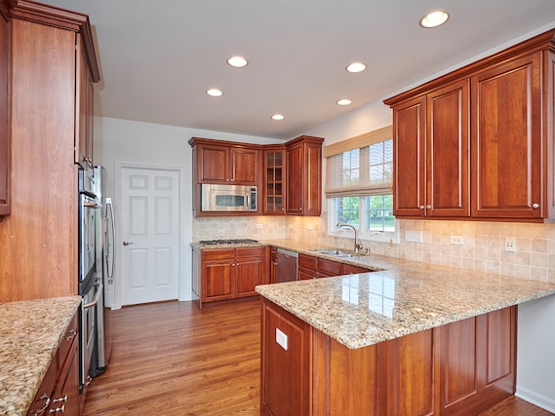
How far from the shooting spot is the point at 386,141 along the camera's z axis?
3.40m

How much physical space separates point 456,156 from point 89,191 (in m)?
2.59

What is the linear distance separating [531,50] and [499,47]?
2.00ft

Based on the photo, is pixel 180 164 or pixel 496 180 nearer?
pixel 496 180

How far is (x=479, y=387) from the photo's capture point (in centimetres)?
203

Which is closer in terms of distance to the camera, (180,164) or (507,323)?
(507,323)

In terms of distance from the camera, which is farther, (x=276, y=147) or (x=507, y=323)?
(x=276, y=147)

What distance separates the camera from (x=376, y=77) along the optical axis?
291cm

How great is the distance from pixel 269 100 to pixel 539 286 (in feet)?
9.70

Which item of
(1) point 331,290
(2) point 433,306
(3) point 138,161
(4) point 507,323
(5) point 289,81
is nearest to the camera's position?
(2) point 433,306

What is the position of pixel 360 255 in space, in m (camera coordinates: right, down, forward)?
(0.93, 0.54, 3.49)

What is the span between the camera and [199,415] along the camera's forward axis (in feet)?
6.87

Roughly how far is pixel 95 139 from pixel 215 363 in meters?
3.26

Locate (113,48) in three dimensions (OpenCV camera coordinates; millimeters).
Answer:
(-1256, -1228, 2417)

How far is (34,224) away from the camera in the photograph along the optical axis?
172 centimetres

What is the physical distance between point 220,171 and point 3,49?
316 cm

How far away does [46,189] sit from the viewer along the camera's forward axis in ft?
5.70

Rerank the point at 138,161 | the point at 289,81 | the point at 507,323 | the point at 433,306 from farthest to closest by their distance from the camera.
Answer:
the point at 138,161 → the point at 289,81 → the point at 507,323 → the point at 433,306

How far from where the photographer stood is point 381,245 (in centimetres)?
345

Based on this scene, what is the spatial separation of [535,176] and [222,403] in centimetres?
252

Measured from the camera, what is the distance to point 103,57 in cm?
257

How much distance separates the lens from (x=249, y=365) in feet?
9.02

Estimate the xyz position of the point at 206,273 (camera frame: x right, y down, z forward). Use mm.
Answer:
(-981, 901, 4327)
